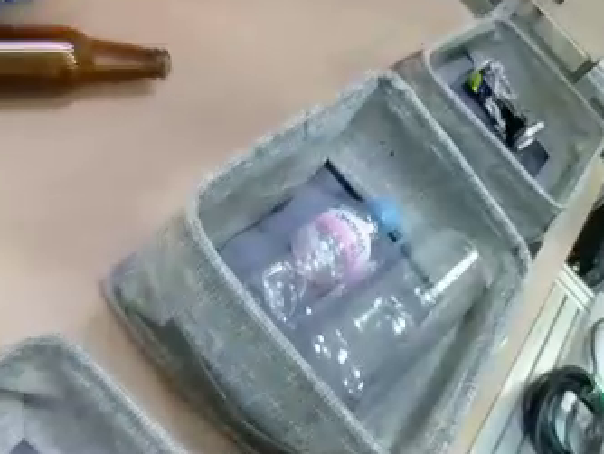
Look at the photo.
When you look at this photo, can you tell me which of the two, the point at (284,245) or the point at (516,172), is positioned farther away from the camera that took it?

the point at (516,172)

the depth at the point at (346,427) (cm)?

~34.9cm

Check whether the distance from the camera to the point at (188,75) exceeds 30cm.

yes

